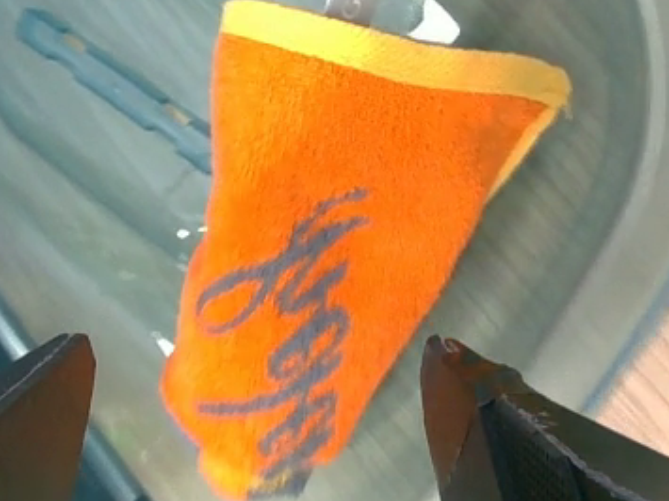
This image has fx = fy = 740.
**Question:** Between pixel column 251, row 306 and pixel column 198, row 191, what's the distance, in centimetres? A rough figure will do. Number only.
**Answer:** 9

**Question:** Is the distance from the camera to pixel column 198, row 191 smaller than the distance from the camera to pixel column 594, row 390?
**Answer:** no

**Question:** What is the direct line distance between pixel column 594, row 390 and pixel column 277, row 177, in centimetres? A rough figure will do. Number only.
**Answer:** 12

